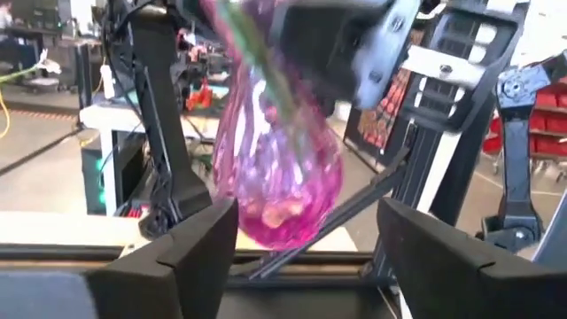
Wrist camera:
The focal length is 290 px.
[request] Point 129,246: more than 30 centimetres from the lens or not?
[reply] Yep.
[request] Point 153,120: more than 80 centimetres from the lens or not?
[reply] Nope.
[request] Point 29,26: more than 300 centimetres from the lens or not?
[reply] Yep.
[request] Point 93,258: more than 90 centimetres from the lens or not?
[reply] Nope.
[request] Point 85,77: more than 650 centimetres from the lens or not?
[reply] Nope.
